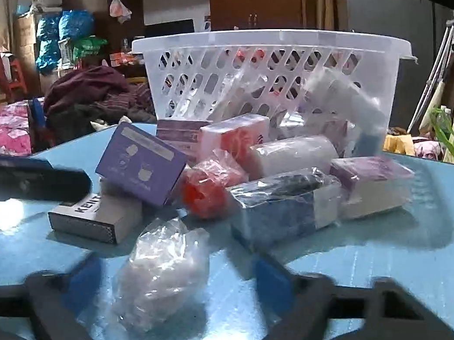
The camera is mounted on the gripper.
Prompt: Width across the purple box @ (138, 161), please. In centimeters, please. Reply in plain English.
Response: A grasp on the purple box @ (138, 161) requires a jaw opening of about 5.0 cm.

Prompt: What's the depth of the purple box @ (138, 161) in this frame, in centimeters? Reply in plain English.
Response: The scene depth at the purple box @ (138, 161) is 20.3 cm.

